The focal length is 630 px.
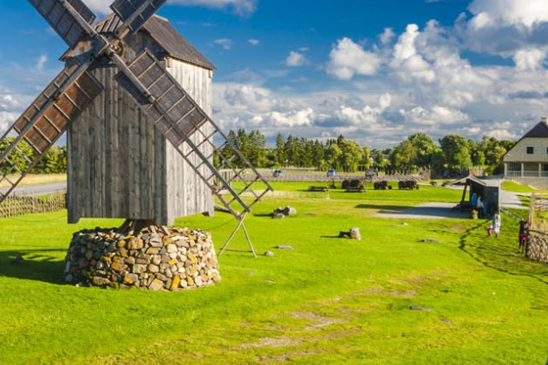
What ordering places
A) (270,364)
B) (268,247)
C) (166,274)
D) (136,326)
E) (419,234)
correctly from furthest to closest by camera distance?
1. (419,234)
2. (268,247)
3. (166,274)
4. (136,326)
5. (270,364)

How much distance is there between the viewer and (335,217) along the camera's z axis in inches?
1790

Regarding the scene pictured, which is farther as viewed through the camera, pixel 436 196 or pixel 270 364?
pixel 436 196

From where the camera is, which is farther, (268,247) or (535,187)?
(535,187)

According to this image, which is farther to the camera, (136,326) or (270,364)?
(136,326)

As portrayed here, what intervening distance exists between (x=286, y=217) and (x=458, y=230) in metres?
12.1

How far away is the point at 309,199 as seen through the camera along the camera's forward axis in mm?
64332

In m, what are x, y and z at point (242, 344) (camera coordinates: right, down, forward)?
(-0.73, 3.81, 14.69)

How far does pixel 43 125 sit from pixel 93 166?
1966 millimetres

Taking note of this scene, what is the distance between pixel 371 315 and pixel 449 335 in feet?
8.74

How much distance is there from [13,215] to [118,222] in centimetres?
1699

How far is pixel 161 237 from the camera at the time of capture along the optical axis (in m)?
20.1

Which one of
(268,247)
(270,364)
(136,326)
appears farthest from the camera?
(268,247)

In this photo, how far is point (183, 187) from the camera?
21107 mm

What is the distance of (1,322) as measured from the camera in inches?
632

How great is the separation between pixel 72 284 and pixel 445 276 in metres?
13.3

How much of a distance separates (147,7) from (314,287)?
10249 mm

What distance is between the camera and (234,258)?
2561 centimetres

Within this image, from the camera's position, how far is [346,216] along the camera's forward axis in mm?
47078

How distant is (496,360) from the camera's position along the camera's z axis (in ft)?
43.4

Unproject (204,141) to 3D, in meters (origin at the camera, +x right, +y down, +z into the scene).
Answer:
(-2.28, -1.32, 21.27)

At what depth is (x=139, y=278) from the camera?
1969cm

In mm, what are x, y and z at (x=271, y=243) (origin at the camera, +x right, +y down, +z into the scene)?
(-83, 3054, 31153)
